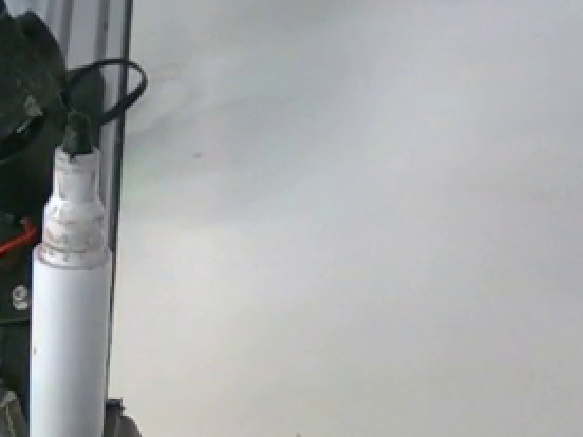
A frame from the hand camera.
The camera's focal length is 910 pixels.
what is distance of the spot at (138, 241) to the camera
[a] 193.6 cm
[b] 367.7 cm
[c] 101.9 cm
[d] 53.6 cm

d

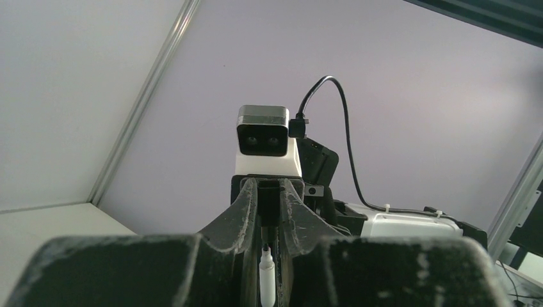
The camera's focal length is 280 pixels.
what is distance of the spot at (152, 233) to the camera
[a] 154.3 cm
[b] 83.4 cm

b

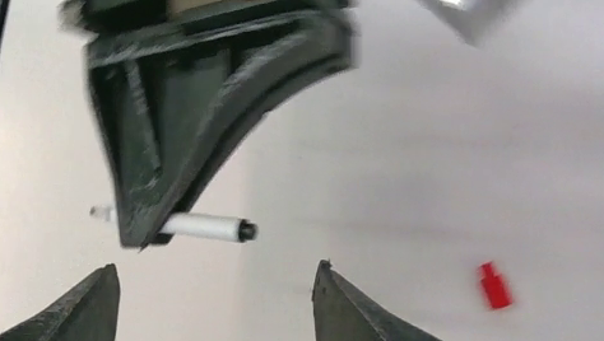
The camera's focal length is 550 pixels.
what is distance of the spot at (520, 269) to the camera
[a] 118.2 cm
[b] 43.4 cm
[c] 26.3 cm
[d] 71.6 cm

b

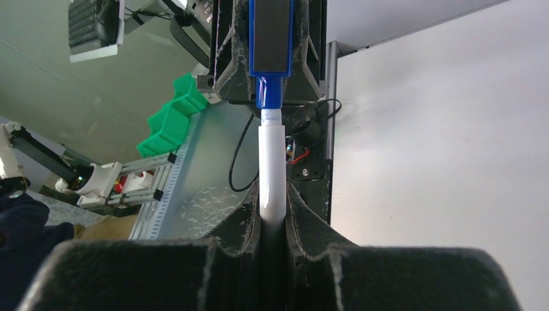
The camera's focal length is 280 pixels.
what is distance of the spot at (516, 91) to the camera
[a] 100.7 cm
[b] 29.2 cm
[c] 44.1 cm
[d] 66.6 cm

c

